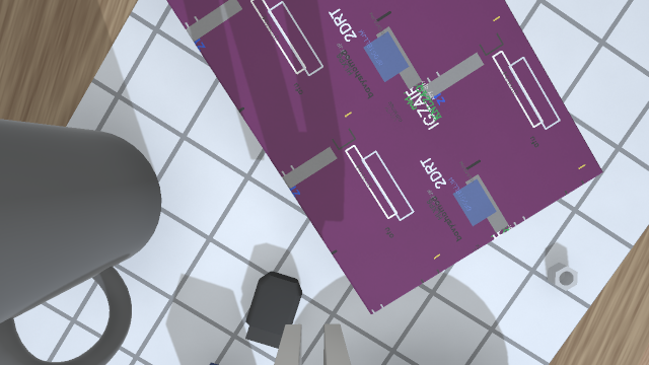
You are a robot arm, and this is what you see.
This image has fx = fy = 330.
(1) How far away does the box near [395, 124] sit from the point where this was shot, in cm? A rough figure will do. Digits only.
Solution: 13
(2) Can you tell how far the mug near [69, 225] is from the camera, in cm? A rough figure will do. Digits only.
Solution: 12
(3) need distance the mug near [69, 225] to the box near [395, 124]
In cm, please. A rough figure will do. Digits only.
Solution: 13
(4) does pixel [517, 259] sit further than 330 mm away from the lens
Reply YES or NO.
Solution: NO
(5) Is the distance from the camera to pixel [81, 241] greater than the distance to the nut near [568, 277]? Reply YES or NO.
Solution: NO
